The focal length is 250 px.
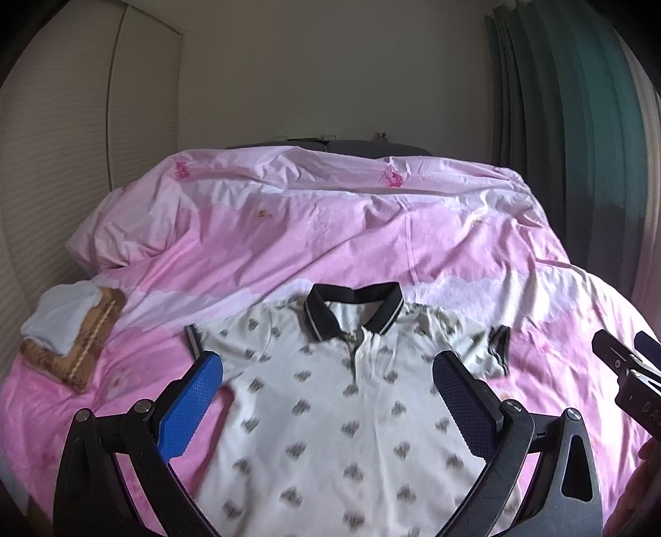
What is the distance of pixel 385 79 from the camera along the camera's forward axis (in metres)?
1.666

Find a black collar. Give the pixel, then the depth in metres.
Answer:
[353,298], 0.460 metres

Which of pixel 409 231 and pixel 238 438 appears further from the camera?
pixel 409 231

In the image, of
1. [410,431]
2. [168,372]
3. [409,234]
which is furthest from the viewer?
[409,234]

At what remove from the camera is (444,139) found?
75.33 inches

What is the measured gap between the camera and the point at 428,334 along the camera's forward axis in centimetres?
39.7

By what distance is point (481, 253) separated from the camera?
20.07 inches

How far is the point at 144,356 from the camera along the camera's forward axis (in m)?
0.327

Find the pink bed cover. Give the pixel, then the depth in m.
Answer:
(330, 231), 0.574 m

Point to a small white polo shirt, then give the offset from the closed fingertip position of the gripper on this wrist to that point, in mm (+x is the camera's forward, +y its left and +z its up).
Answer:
(343, 413), offset (149, -20, -126)

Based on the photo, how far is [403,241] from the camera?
55.2cm

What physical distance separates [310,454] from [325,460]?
0.058 feet

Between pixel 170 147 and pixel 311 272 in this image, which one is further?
pixel 170 147

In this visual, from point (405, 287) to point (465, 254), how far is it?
174mm

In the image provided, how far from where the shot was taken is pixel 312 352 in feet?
1.250

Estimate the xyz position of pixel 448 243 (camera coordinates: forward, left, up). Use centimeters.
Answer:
(55.7, -28.9, 9.0)

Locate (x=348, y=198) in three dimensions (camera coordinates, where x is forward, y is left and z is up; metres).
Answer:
(0.617, -0.054, 0.207)

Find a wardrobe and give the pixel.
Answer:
(62, 144)

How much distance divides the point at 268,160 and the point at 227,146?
1743mm

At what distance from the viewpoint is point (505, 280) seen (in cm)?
44.9

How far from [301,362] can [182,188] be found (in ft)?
1.936
